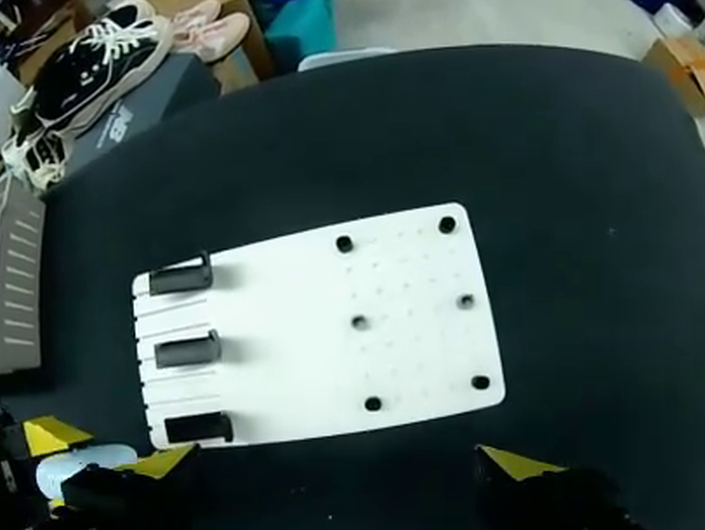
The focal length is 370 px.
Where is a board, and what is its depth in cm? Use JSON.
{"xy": [316, 325], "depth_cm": 27.6}
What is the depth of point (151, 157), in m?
0.330
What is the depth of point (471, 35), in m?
1.096
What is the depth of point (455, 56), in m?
0.296
